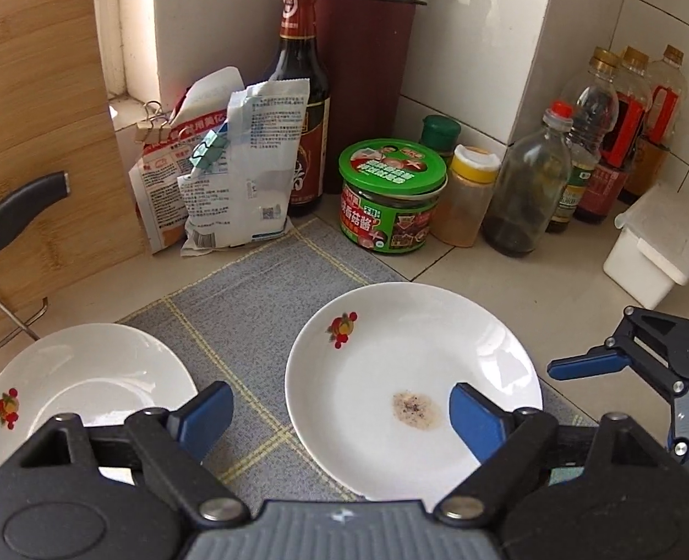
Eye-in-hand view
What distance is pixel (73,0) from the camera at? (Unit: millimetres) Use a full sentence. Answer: Looking through the camera, pixel (73,0) is about 197 mm away.
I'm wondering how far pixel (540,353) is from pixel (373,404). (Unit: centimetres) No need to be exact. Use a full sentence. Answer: The direct distance between pixel (373,404) and pixel (540,353) works out to 17 cm.
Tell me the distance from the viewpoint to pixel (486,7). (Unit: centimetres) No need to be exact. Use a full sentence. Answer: Measured from the camera, pixel (486,7) is 33 cm away.
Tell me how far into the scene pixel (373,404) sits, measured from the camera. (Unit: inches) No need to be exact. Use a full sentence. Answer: The camera is separated from pixel (373,404) by 11 in.
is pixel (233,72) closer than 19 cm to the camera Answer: no
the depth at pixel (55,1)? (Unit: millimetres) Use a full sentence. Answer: The distance between the lens and pixel (55,1) is 188 mm.
